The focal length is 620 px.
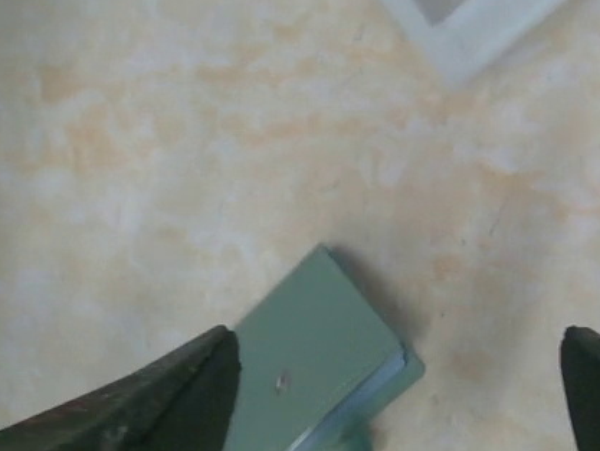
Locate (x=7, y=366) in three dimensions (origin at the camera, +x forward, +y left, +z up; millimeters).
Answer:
(397, 167, -83)

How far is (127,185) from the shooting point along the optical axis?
378 mm

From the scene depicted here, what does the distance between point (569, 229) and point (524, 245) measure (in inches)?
0.86

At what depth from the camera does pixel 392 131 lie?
31.5 centimetres

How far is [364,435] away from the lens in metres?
0.294

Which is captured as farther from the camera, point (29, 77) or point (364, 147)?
point (29, 77)

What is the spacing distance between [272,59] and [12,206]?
7.28 inches

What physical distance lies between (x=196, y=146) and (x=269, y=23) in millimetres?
78

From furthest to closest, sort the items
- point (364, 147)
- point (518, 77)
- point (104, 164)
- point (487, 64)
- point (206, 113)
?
point (104, 164) > point (206, 113) > point (364, 147) > point (518, 77) > point (487, 64)

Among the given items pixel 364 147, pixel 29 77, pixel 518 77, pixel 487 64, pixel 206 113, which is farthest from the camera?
pixel 29 77

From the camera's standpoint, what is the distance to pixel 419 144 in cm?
30.8

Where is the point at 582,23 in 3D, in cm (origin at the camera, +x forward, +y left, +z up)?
(28.2, -13.4, 9.7)

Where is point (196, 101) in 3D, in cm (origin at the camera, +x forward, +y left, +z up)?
(36.7, 5.5, 6.9)

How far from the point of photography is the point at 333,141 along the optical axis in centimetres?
32.8

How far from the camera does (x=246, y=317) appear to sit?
316 millimetres

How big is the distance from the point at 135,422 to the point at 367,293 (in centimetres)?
21.9

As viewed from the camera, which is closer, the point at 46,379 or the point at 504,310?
the point at 504,310

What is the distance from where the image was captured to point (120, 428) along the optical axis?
0.094 metres

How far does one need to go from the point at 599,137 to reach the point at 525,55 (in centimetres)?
5.5

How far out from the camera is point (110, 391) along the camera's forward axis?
0.108 meters

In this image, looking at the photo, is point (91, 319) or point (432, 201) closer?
point (432, 201)

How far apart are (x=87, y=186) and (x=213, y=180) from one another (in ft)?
0.272

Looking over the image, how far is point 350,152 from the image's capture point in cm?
32.3
